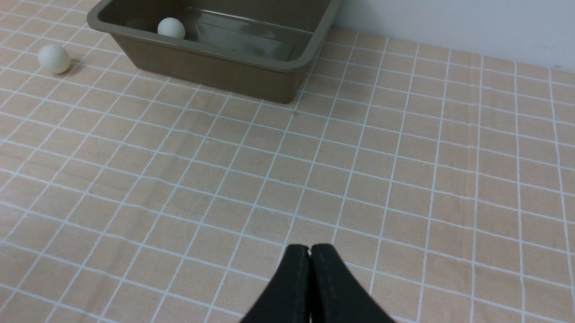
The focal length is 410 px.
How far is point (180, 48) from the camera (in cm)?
50.0
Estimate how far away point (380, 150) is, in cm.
51.5
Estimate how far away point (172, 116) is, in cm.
54.9
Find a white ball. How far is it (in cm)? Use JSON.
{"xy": [55, 61], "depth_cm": 57.3}
